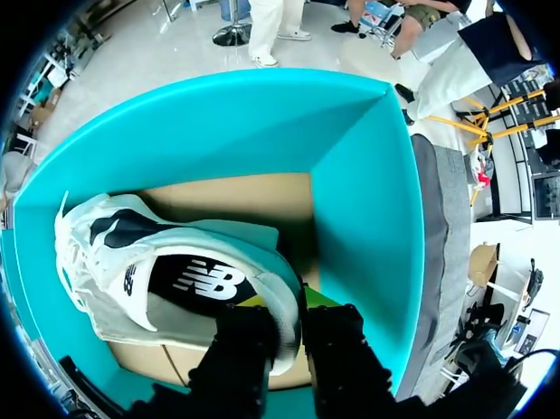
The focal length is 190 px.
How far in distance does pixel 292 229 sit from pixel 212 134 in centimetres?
12.3

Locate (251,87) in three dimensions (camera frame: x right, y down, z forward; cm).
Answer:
(-1.1, -4.5, 5.9)

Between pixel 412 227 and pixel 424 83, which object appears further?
pixel 424 83

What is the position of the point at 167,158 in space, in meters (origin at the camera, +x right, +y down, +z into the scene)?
(-0.074, -0.034, 0.107)

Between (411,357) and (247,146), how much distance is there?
407mm

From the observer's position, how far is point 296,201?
0.187m

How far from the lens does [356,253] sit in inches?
4.35

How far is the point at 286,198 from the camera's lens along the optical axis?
0.610 ft

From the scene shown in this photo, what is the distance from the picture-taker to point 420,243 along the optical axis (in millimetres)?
59

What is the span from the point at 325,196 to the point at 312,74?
109mm

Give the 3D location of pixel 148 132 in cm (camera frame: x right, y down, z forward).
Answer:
(-6.5, -3.9, 7.2)

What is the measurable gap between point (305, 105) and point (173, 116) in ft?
0.190

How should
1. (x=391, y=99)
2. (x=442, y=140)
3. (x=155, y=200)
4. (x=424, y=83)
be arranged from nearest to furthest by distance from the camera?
(x=391, y=99) < (x=155, y=200) < (x=424, y=83) < (x=442, y=140)

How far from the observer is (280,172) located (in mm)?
181

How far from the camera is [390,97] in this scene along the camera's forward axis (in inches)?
2.39

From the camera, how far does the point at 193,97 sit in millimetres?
58

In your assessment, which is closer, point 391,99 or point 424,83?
point 391,99

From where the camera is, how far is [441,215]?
0.212 meters

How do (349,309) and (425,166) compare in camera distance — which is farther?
(425,166)

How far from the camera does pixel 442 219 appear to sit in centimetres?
21.2

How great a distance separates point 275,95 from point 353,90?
0.031 metres

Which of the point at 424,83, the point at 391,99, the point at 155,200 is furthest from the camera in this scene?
the point at 424,83

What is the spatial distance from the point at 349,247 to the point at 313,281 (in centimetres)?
8.4
